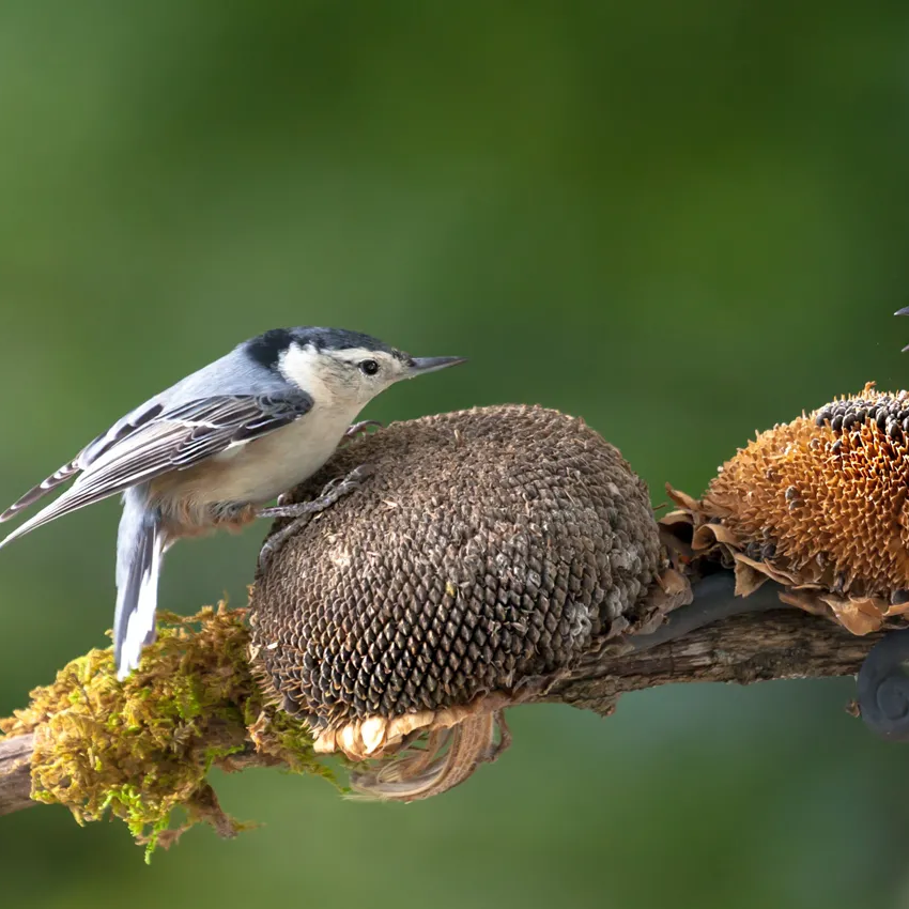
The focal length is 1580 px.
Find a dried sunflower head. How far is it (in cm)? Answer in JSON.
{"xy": [452, 586], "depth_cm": 46.8}
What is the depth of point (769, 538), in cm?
50.6
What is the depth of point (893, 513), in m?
0.487
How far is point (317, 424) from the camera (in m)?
0.521
